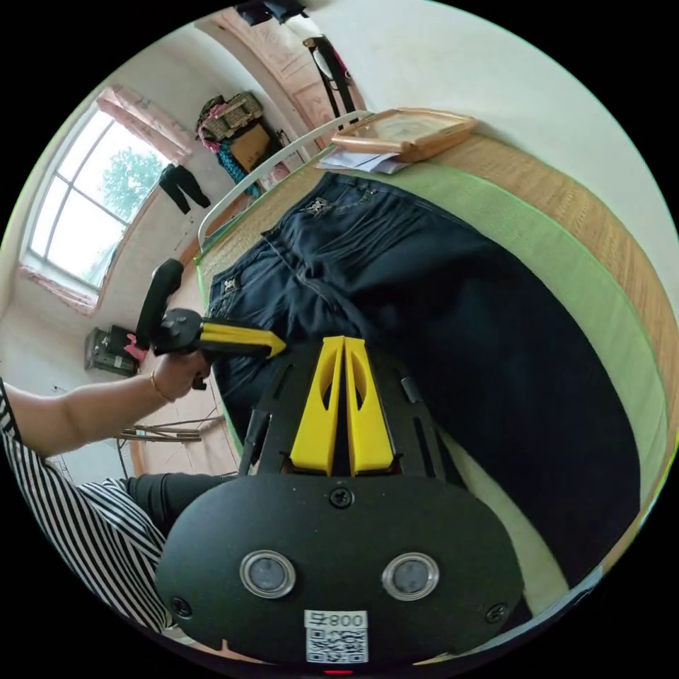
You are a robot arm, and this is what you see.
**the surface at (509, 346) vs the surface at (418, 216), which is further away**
surface at (418, 216)

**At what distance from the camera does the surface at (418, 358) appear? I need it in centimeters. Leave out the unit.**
30

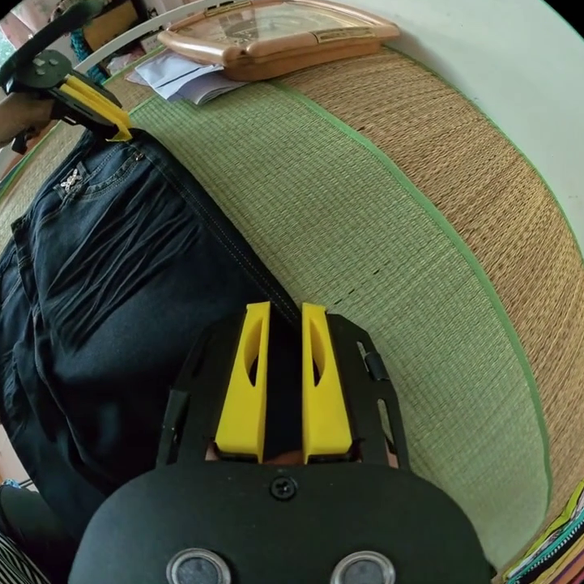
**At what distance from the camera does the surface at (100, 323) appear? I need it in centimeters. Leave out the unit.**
23

